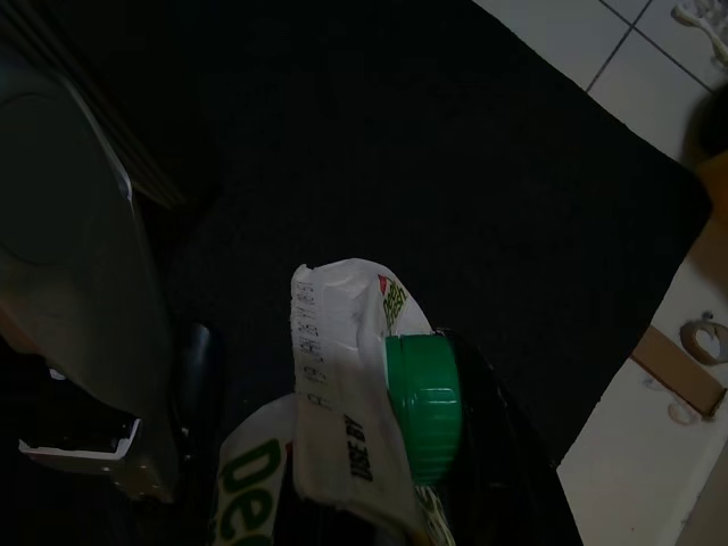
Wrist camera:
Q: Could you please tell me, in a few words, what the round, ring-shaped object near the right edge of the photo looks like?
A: A roll of brownish tape
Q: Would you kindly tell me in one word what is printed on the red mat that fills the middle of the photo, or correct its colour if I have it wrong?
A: Black
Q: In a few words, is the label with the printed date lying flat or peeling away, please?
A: Peeling away and curled
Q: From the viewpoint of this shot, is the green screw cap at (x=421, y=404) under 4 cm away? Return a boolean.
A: False
